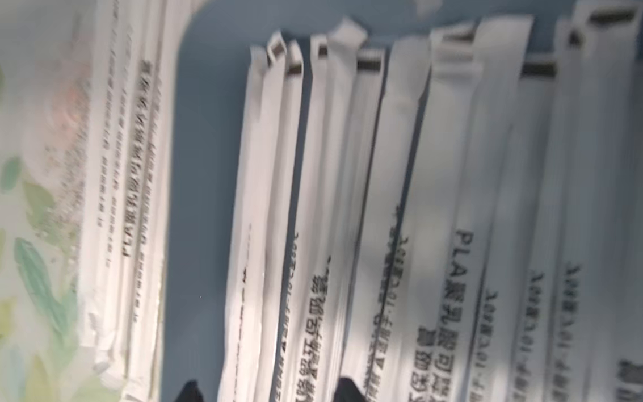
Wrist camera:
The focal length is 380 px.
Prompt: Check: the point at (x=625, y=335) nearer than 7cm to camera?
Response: No.

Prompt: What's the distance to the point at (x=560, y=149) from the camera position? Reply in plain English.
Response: 12.7cm, roughly.

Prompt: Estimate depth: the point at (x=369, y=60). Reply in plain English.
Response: The point at (x=369, y=60) sits about 13.6cm away.

